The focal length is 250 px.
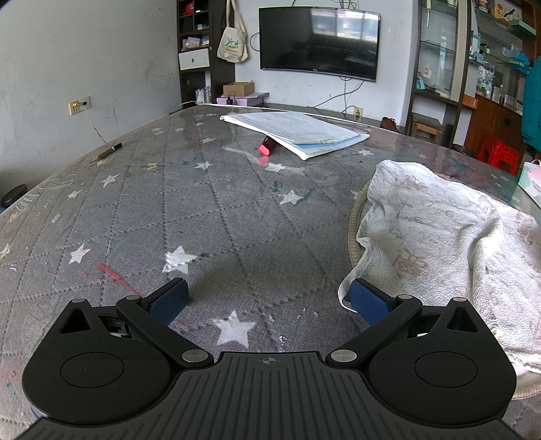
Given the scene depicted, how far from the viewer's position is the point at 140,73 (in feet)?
5.22

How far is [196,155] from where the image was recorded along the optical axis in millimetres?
328

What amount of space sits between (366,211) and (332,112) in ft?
6.75

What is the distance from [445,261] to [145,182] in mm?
320

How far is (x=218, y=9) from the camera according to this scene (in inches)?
63.03

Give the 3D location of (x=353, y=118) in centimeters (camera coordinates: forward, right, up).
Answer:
(192.3, 71.7, 86.6)

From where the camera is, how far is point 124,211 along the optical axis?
225 millimetres

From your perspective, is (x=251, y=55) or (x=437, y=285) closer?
(x=437, y=285)

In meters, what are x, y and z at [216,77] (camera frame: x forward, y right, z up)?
(1.997, -0.474, 1.300)

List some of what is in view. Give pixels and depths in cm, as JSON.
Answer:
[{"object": "white towel", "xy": [446, 244], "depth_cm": 19.1}, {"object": "desk", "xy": [210, 216], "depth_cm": 21.9}]

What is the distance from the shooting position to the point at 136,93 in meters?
1.63

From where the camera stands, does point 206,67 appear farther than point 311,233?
Yes

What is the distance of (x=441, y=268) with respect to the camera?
0.554 feet

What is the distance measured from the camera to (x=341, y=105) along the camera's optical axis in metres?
1.99

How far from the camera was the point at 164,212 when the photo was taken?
0.22 metres

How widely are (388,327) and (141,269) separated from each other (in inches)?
6.43

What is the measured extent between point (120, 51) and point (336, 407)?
2.14m

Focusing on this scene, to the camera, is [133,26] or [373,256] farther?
[133,26]
